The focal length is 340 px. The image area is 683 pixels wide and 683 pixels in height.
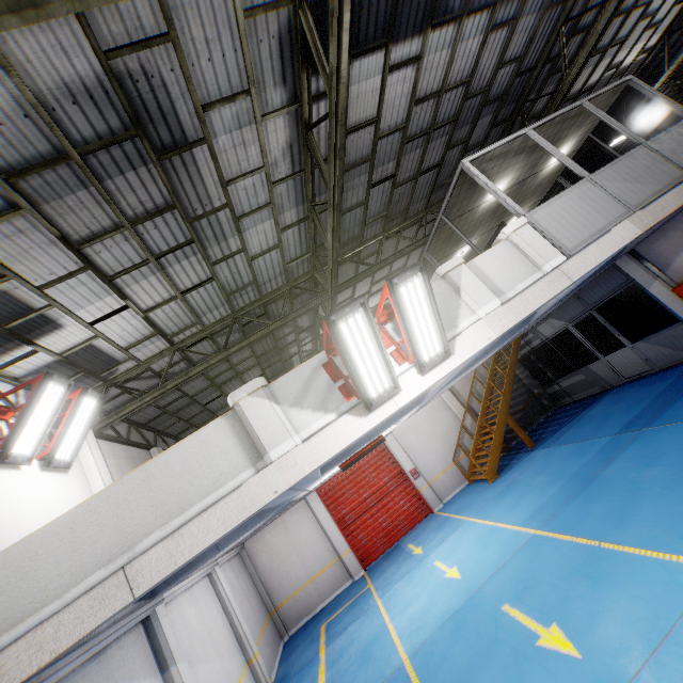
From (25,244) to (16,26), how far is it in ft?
11.7

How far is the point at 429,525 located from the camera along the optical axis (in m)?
13.9

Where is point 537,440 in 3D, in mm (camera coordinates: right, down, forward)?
(8333, 4200, 14531)

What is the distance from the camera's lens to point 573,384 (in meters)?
15.8

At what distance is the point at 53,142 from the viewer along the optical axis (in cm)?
462

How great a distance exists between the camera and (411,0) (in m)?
5.99

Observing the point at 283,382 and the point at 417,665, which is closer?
the point at 283,382

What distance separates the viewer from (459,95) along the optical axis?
865 centimetres

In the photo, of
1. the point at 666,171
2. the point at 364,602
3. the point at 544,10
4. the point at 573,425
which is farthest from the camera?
the point at 573,425

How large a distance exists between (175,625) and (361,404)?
715 cm

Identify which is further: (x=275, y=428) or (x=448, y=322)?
(x=448, y=322)

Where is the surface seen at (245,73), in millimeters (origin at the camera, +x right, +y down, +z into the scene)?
(-1492, -4194, 5336)

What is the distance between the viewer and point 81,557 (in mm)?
4238

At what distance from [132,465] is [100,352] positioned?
3.78 metres

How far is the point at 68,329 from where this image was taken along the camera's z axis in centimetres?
721

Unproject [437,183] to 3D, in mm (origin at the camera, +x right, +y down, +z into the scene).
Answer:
(3179, -5275, 11367)

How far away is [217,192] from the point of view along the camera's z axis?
265 inches

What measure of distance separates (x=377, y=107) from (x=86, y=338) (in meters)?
8.23

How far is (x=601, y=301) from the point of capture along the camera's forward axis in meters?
12.6

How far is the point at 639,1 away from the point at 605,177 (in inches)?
298

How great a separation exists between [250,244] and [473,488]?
13169mm

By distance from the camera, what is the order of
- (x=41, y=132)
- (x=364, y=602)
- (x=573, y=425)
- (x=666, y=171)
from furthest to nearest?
1. (x=573, y=425)
2. (x=364, y=602)
3. (x=666, y=171)
4. (x=41, y=132)
